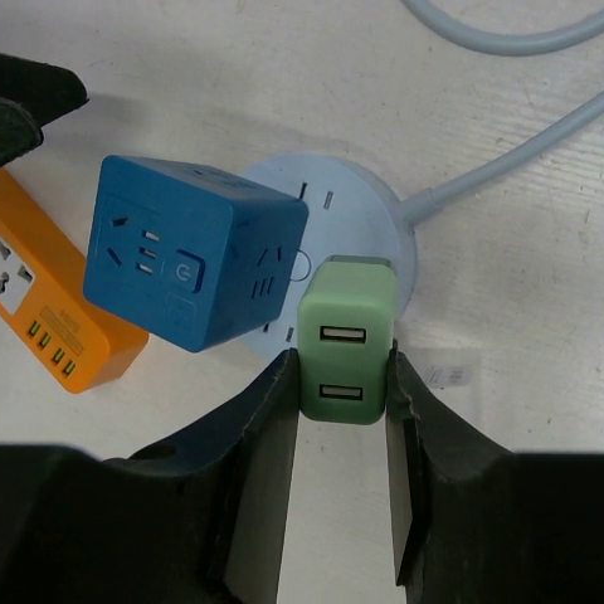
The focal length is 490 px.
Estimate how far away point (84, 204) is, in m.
0.291
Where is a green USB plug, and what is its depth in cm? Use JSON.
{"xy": [346, 311], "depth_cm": 13.1}
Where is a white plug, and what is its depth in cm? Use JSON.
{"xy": [5, 276], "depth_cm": 28.0}
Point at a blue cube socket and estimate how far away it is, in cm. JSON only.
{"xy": [193, 248], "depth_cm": 17.2}
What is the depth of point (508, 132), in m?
0.216
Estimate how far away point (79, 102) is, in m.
0.224
